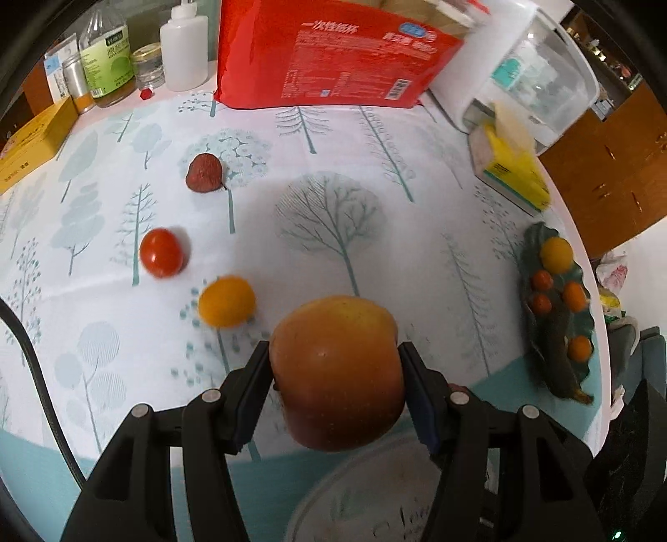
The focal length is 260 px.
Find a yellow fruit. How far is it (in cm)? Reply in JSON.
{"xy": [228, 303], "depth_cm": 14.0}
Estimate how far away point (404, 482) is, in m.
0.150
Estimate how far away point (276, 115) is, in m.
0.236
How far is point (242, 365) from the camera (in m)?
0.154
